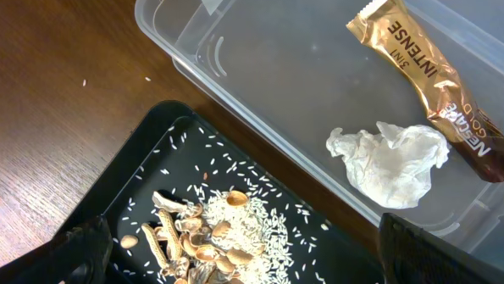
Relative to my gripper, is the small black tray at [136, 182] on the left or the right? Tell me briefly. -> The answer is left.
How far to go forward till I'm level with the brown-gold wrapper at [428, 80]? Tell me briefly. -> 5.9 inches in the pointing direction.
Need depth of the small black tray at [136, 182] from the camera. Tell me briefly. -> I'd say 10.9 inches.
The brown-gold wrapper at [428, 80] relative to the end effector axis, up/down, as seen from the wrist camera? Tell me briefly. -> About 0.4 inches up.
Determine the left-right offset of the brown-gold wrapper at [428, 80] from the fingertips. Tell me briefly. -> Should be 5.9 inches right.
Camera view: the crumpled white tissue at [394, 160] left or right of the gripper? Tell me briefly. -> Looks like right.
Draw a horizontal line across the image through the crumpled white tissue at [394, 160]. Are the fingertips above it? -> No.
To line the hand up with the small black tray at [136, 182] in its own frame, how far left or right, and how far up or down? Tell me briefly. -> Shift 4.3 inches left and 3.7 inches down.
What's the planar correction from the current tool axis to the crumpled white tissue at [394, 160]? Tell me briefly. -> Move the gripper 4.3 inches right and 1.4 inches down.
